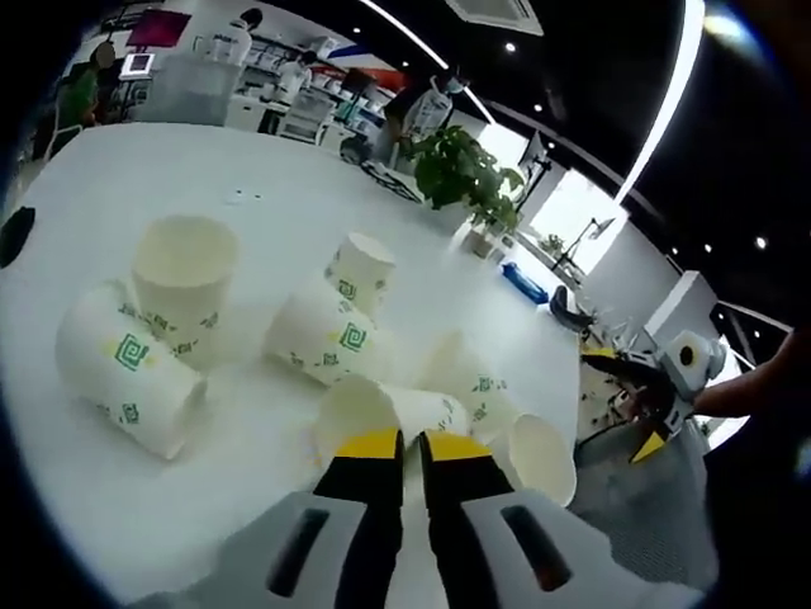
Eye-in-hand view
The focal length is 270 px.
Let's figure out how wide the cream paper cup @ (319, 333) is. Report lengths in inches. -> The cream paper cup @ (319, 333): about 2.2 inches.
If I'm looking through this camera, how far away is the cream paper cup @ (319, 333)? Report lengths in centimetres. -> 15.7 centimetres or so.
